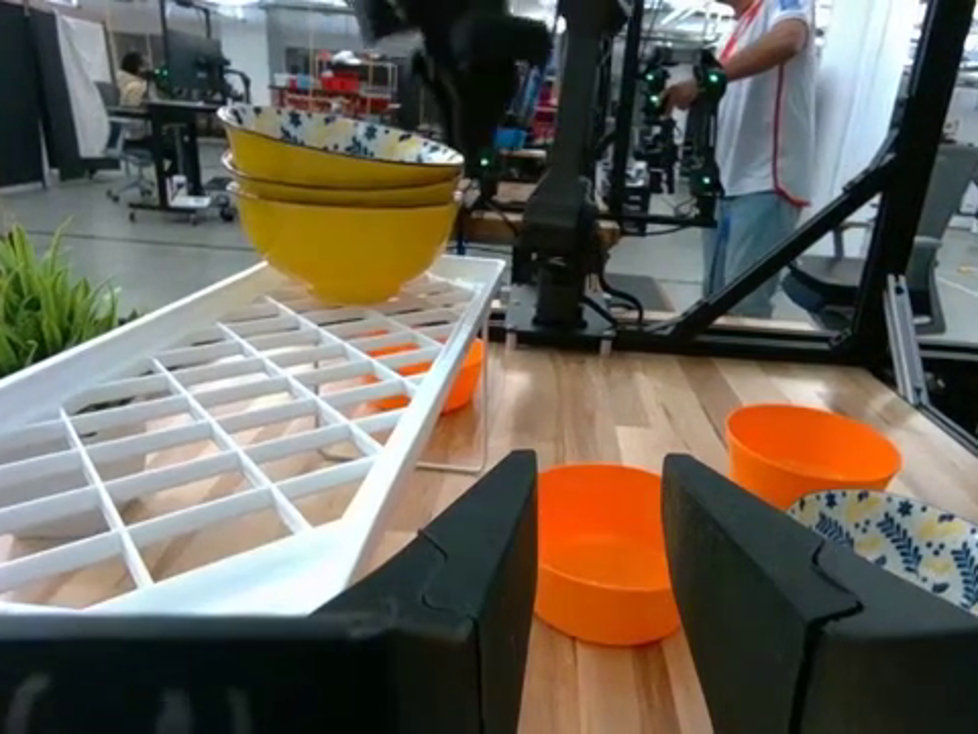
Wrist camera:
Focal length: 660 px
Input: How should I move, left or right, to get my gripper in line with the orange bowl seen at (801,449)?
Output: Right
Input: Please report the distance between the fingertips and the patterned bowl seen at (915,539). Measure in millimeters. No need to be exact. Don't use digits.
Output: Three hundred thirty-nine millimetres
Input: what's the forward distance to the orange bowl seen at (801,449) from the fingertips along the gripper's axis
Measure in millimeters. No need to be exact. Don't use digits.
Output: Three hundred fifty-seven millimetres
